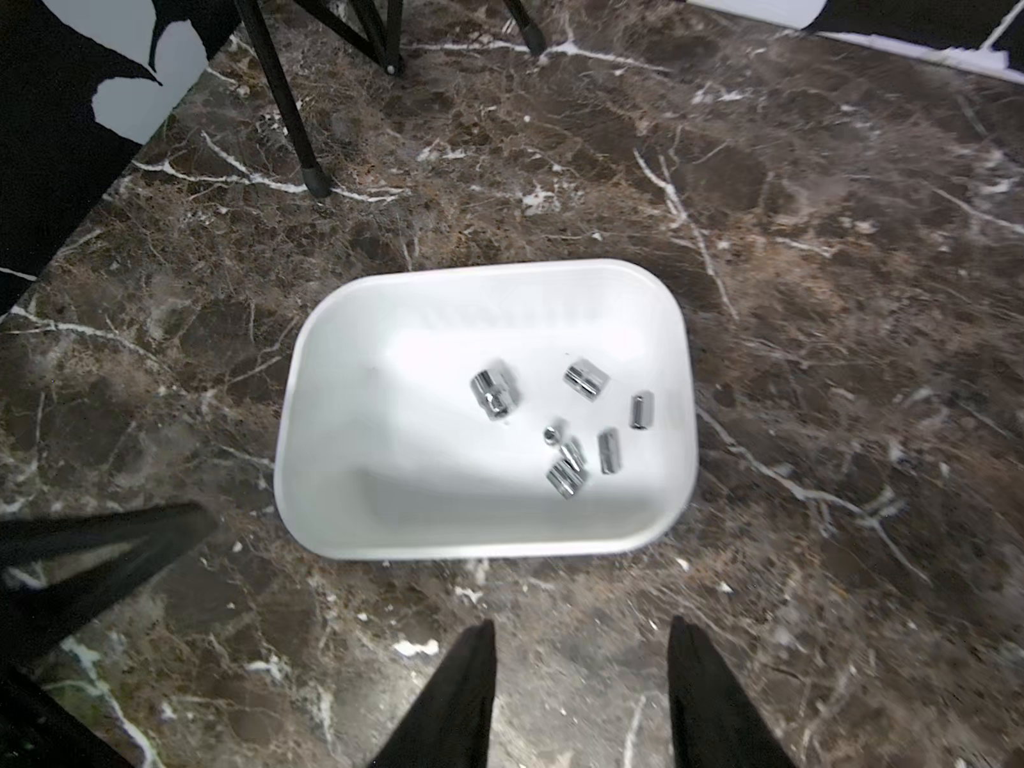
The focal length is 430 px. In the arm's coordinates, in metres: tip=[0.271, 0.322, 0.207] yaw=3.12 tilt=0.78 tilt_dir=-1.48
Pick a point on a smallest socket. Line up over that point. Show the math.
Smallest socket: at (644, 401)
Where the gripper would land: (614, 576)
Gap right in the image ≈ 0.024 m
Gap up in the image ≈ 0.109 m
Image right, in the arm's axes = (cos(yaw), sin(yaw)) = (cos(3.12), sin(3.12)) = (-1.000, 0.022)
Image up, in the arm's axes = (-sin(yaw), cos(yaw)) = (-0.022, -1.000)
Move = gap right · image right + gap up · image up = 0.024 · (-1.000, 0.022) + 0.109 · (-0.022, -1.000) = (-0.026, -0.108) m
New position = tip + move = (0.271, 0.322) + (-0.026, -0.108) = (0.245, 0.214) m
Distance to move = √((-0.026)² + (-0.108)²) = 0.111 m
Lined up already (within 0.02 m)? 0.111 ≥ 0.02, so no
